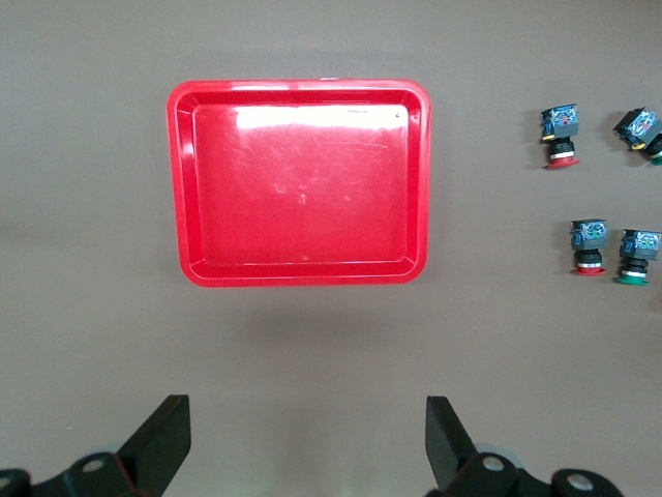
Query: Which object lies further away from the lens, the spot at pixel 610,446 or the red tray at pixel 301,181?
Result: spot at pixel 610,446
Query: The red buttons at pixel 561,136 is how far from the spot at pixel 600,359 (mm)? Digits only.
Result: 351
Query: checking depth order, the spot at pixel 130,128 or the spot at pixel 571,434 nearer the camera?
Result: spot at pixel 130,128
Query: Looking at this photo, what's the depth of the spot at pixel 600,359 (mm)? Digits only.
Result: 614
